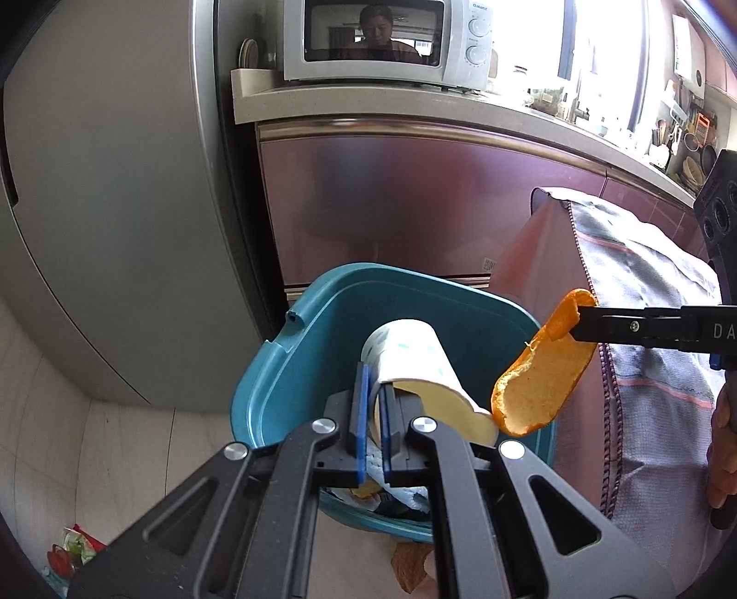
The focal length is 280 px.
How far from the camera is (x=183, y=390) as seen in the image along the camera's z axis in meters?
0.64

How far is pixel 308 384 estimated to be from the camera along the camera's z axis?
0.22 m

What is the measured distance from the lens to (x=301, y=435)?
76 millimetres

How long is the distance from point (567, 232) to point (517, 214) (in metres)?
0.32

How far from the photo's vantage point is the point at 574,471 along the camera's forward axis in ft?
0.34

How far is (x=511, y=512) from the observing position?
48 millimetres

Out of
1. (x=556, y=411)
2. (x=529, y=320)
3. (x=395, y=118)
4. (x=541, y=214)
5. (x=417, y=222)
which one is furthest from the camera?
(x=417, y=222)

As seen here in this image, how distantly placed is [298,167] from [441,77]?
0.37 m

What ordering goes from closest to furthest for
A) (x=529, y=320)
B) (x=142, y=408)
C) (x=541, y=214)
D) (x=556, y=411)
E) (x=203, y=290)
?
(x=556, y=411) < (x=529, y=320) < (x=541, y=214) < (x=203, y=290) < (x=142, y=408)

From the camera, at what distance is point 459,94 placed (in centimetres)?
38.6

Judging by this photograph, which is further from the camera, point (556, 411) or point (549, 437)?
point (549, 437)

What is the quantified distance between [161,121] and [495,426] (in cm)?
42.3

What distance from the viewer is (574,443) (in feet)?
0.39

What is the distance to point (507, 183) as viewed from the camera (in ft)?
1.46

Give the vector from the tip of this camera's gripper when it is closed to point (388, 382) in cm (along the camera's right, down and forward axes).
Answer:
(0.7, -0.2, -2.3)

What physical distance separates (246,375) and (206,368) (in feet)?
1.71

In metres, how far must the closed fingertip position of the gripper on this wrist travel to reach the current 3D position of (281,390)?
0.09

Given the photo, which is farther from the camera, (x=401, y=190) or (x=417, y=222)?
(x=417, y=222)

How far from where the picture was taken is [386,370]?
0.11 metres

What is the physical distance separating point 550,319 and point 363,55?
0.59 m

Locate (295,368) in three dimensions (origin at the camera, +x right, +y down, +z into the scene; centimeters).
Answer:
(-5.6, 5.1, 19.8)

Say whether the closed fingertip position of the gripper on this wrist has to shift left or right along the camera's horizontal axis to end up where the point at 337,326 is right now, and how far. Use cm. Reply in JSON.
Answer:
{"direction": "left", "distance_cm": 3.0}

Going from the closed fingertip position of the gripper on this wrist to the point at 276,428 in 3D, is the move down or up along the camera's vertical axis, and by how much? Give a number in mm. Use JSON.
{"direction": "down", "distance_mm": 53}

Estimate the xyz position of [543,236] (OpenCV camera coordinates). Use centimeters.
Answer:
(19.4, -6.9, 27.4)

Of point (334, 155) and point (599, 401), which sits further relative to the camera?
point (334, 155)

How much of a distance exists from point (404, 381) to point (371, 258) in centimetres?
44.0

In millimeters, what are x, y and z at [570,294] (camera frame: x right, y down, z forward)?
(99, -2, 116)
